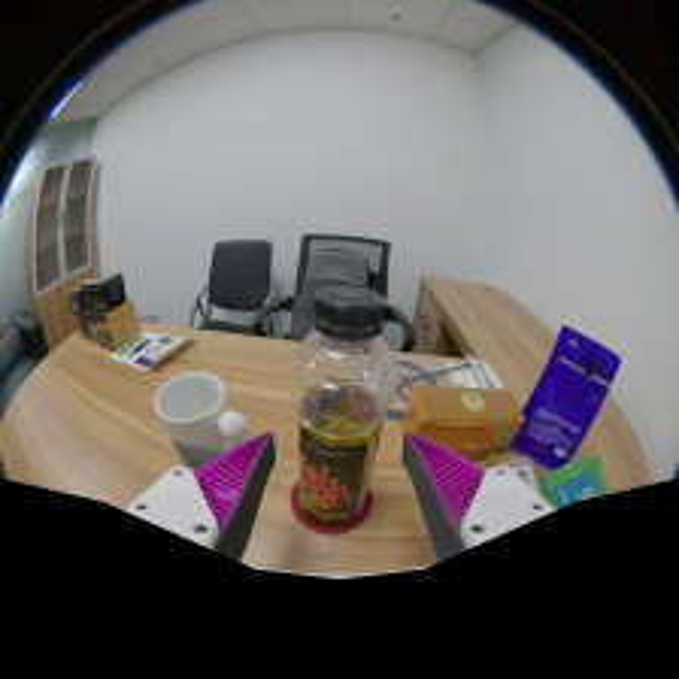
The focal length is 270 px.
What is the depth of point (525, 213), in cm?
94.0
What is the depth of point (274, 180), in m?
1.37
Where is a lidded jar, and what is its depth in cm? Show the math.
Position in the image: (341, 413)
Edge pixels: (298, 403), (389, 403)
Apparent size = 389 - 298 = 91 px
True size ≈ 5.3 cm
Depth = focal length × true size / apparent size = 270 × 5.3 / 91 = 15.7 cm
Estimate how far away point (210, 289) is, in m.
1.40
